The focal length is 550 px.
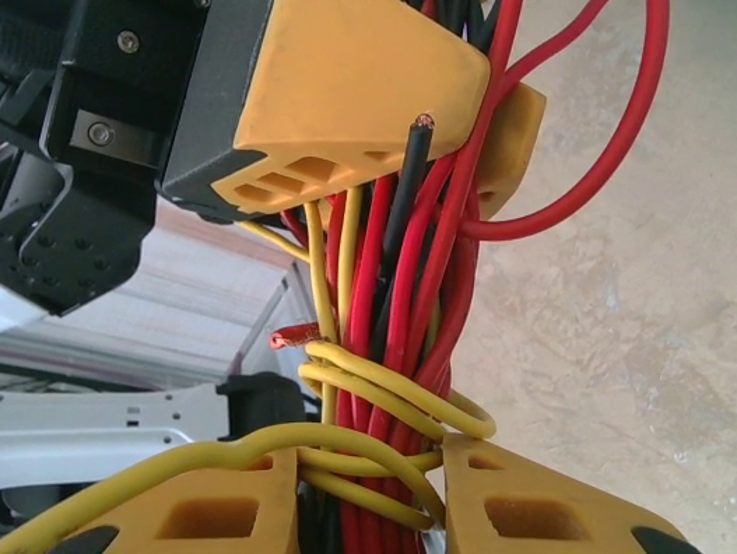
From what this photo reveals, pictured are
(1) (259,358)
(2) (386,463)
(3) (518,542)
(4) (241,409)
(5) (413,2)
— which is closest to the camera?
(3) (518,542)

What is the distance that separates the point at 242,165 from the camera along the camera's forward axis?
3.91 inches

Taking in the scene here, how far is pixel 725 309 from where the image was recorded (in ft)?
0.991

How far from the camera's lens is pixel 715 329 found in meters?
0.304

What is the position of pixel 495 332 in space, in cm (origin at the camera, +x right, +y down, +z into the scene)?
(10.0, 4.3, 43.2)

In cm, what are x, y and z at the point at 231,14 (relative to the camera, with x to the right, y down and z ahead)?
(-2.6, -5.0, 10.4)

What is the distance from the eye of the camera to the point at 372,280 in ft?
0.308

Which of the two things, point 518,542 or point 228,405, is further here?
point 228,405

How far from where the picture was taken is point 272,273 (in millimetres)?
758

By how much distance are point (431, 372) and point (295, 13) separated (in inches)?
2.45

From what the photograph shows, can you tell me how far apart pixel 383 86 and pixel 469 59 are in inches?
0.54

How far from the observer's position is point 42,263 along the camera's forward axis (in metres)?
0.222

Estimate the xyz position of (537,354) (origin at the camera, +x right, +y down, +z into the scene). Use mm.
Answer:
(121, 55, 395)

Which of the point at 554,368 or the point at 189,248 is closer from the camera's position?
the point at 554,368

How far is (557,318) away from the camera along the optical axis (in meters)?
0.390

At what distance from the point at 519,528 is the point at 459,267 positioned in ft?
0.135

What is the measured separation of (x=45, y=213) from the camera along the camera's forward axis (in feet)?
0.701

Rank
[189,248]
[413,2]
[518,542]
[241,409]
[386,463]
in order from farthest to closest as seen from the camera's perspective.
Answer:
1. [189,248]
2. [241,409]
3. [413,2]
4. [386,463]
5. [518,542]

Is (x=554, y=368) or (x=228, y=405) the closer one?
(x=554, y=368)

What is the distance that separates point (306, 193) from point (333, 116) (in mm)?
24

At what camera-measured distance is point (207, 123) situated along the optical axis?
10.4cm

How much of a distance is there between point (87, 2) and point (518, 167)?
102 mm

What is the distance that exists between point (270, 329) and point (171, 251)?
0.168 meters
